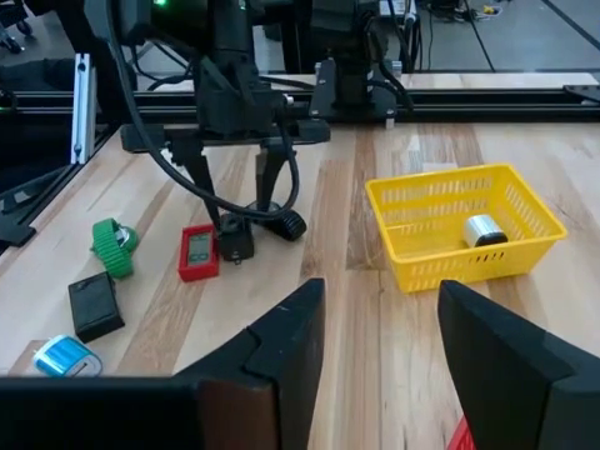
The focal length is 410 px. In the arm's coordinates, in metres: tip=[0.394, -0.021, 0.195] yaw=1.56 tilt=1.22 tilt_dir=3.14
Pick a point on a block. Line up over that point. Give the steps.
Block: at (238, 241)
Where the gripper would land: below the picture
Gap right in the picture ~ -0.116 m
Gap up in the picture ~ 0.219 m
Picture right, in the arm's axes = (cos(yaw), sin(yaw)) = (cos(1.56), sin(1.56)) = (0.011, 1.000)
Picture up, in the arm's axes = (-sin(yaw), cos(yaw)) = (-1.000, 0.011)
Move = gap right * picture right + gap up * picture up = -0.116 * (0.011, 1.000) + 0.219 * (-1.000, 0.011) = (-0.220, -0.114) m
New position = tip + move = (0.394, -0.021) + (-0.220, -0.114) = (0.174, -0.135) m
Length of the move = sqrt((-0.220)**2 + (-0.114)**2) = 0.248 m
Lined up to begin with (within 0.02 m)? 0.248 >= 0.02, so no
